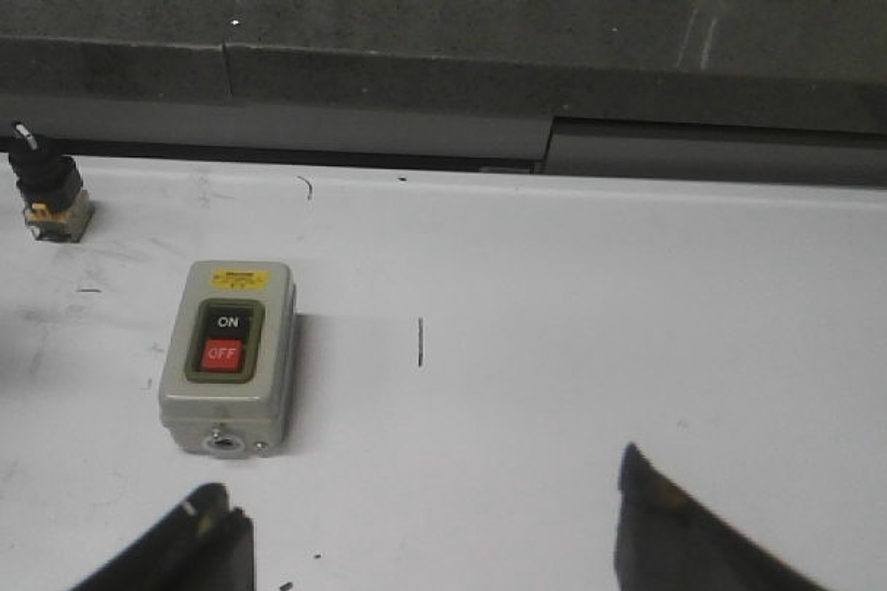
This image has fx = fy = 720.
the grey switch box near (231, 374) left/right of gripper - left
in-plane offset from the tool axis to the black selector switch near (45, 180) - 22.7 centimeters to the left, 0.4 centimeters up
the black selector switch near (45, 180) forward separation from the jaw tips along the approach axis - 33.9 centimeters
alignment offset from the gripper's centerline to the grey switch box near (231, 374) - 9.3 centimeters to the left, 6.9 centimeters down
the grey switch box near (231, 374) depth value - 34.6 centimeters
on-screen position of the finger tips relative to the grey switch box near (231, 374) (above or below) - below
